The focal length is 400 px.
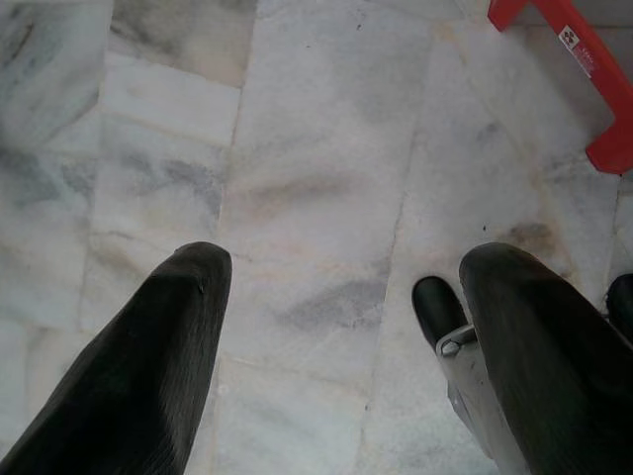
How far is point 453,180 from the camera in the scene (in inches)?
25.94

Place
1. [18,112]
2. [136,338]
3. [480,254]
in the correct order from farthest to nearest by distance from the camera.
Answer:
[18,112] > [480,254] > [136,338]

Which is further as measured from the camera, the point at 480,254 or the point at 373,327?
the point at 373,327

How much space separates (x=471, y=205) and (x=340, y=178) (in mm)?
219

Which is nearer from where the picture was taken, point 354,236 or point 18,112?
point 354,236

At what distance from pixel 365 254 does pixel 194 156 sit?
1.207 feet

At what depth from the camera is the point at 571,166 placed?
626 millimetres

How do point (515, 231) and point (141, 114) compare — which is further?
point (141, 114)

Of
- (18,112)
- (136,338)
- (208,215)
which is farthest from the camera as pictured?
(18,112)

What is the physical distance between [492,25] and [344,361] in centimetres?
60.7

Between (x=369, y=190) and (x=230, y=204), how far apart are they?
25.2cm

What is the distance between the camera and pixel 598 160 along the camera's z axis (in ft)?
1.984

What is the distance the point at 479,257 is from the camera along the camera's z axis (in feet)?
0.318

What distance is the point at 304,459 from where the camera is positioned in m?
0.699

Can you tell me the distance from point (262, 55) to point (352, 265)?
1.360 feet

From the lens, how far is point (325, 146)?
701 millimetres

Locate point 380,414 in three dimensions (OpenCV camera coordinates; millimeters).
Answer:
(98, 290, 674)

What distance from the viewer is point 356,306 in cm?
68.3

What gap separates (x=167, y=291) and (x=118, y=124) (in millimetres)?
849

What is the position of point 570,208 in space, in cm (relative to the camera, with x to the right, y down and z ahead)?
(38.7, -5.1, 62.6)

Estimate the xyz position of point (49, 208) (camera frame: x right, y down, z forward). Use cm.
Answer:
(-56.4, -6.8, 82.9)

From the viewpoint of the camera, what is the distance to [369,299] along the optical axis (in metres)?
0.679

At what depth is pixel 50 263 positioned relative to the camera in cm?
82.4
